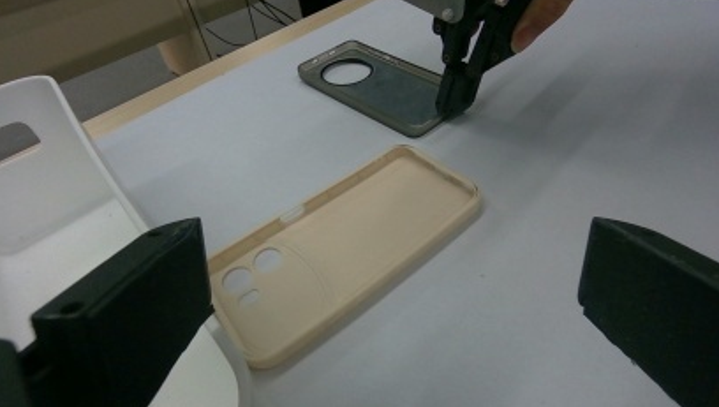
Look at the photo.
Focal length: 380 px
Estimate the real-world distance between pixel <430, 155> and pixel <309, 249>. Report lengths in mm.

~119 mm

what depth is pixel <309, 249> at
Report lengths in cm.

It's 23.8 cm away.

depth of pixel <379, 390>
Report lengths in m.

Around 0.175 m.

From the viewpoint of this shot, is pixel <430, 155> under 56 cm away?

Yes

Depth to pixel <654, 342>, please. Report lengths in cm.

It's about 7.2 cm away.

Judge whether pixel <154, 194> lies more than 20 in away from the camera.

No

